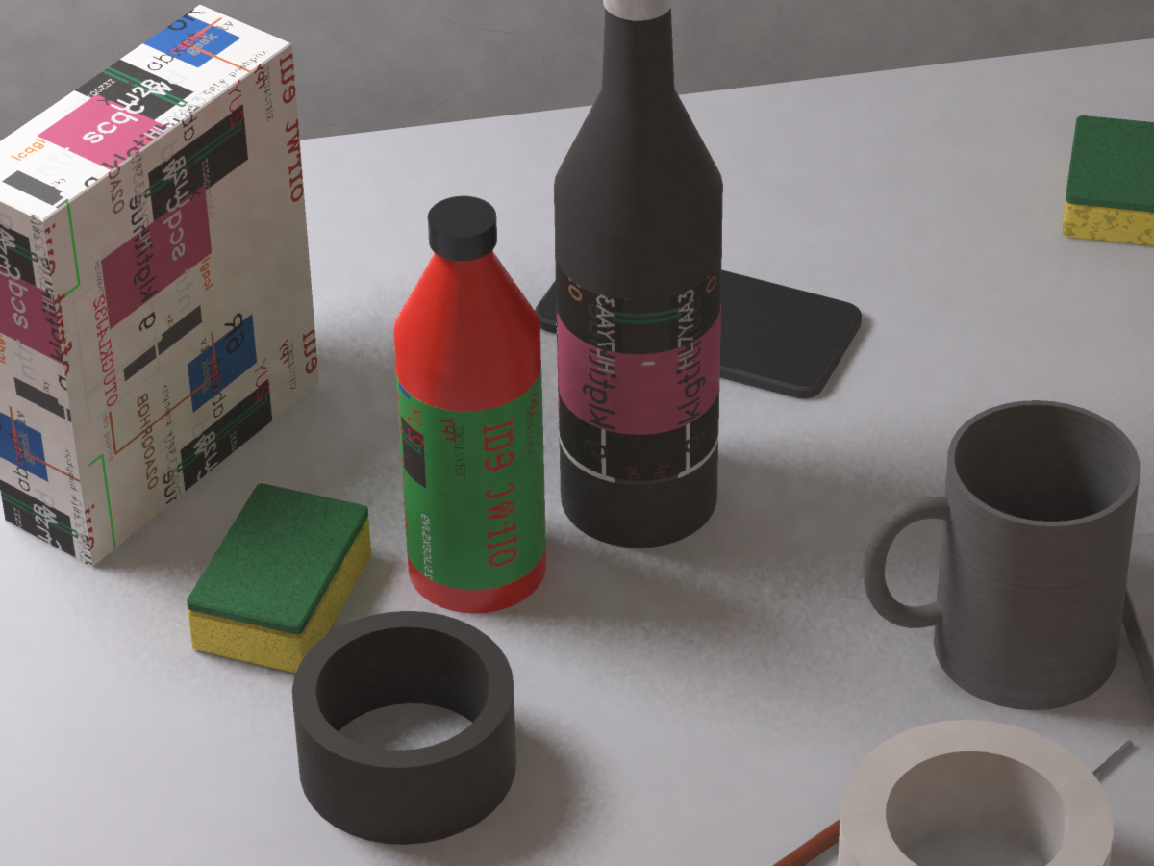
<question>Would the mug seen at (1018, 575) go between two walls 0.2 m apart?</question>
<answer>yep</answer>
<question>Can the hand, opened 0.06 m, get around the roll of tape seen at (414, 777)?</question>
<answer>nope</answer>
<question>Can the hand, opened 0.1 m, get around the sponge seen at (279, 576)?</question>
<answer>yep</answer>
